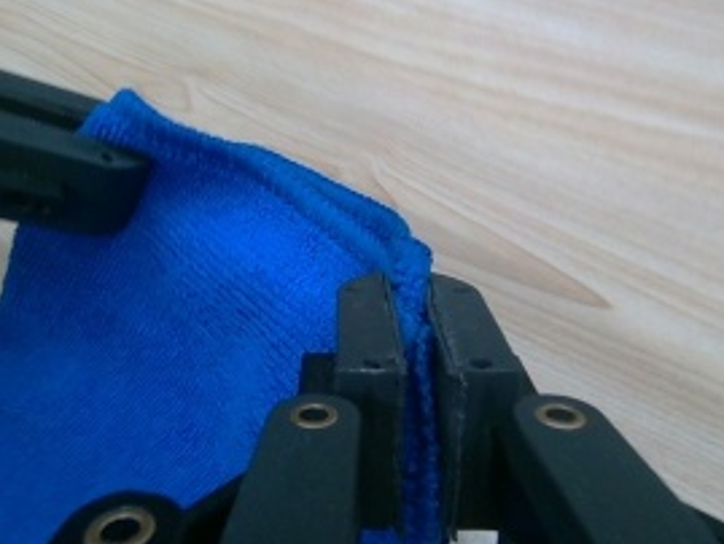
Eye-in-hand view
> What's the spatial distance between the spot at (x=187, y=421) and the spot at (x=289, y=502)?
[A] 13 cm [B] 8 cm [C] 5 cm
B
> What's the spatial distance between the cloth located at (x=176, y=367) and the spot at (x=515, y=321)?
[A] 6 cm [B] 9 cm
B
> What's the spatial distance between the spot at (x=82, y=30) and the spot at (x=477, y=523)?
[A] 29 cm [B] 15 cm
A
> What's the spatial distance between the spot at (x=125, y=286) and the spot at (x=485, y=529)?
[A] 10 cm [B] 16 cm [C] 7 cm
A
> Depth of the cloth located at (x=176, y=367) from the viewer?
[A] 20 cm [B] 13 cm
B
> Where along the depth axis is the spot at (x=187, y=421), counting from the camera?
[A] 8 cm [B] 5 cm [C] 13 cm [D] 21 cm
C
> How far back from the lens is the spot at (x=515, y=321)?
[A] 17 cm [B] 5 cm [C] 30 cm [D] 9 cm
A
